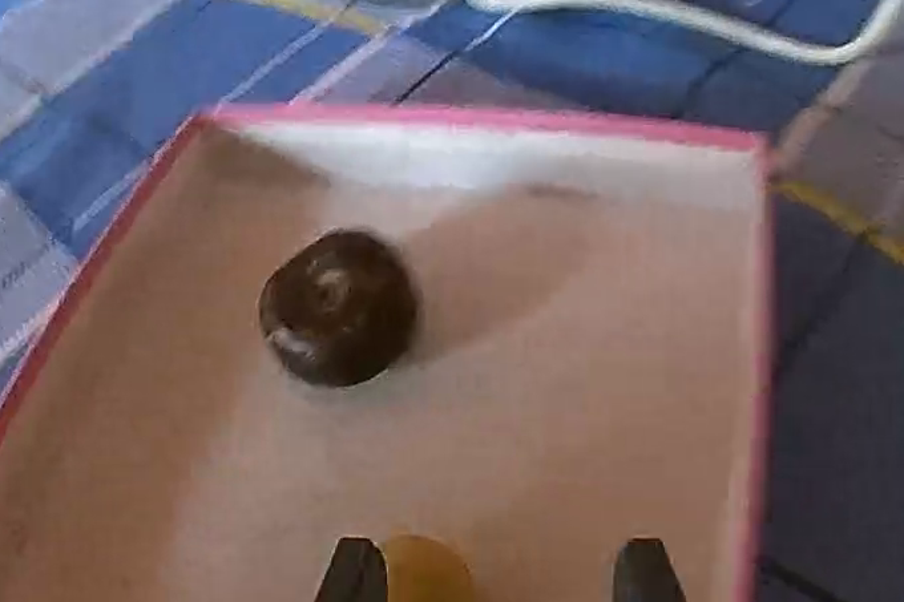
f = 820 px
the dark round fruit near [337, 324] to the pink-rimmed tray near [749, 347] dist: 98 mm
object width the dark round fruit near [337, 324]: 41 mm
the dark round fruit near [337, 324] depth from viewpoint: 198 mm
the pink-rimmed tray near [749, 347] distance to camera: 176 mm
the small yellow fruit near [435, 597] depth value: 156 mm
